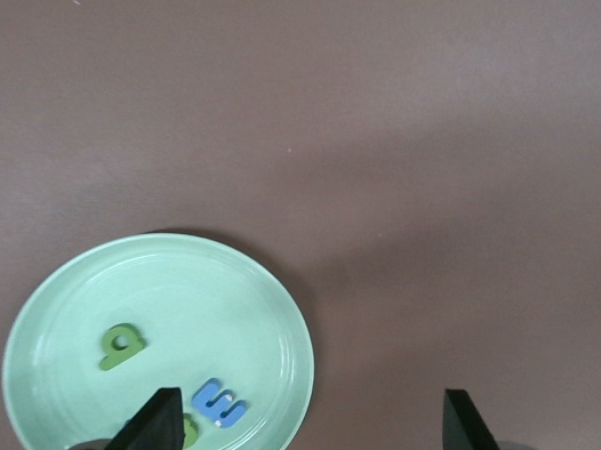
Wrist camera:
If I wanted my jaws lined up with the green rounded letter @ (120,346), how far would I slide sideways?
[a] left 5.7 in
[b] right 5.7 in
[a]
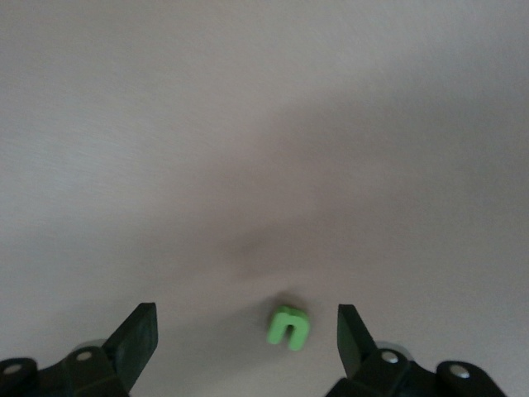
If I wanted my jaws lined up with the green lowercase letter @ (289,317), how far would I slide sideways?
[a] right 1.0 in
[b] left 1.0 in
[a]
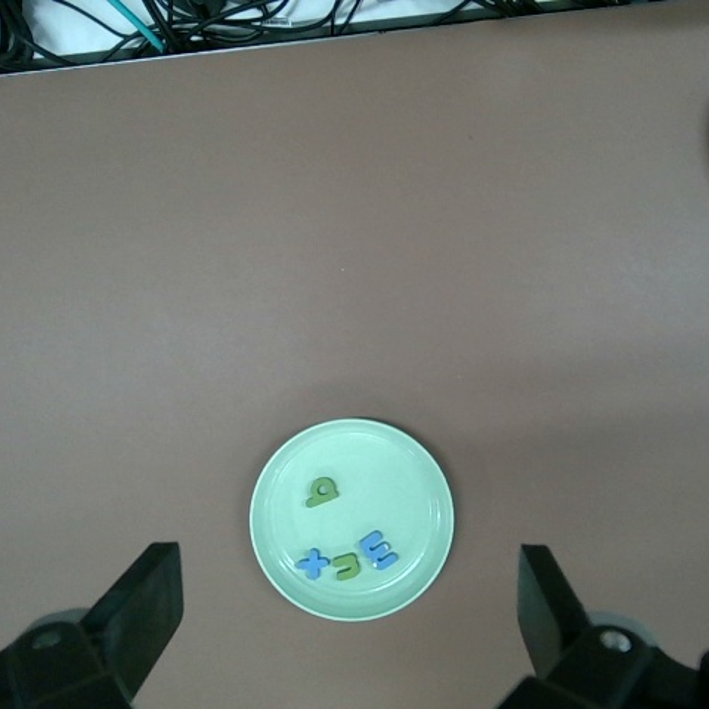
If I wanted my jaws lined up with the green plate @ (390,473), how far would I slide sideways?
right 0.6 in
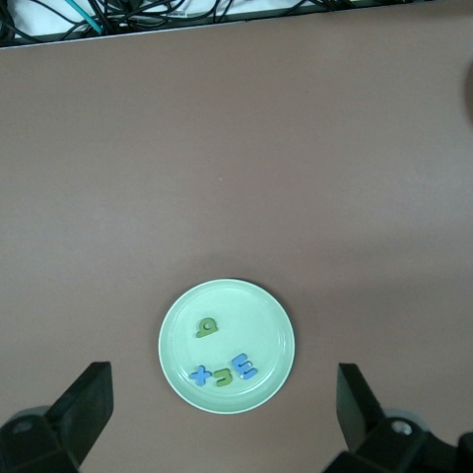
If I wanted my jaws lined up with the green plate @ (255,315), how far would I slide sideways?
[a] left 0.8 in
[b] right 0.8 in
[b]
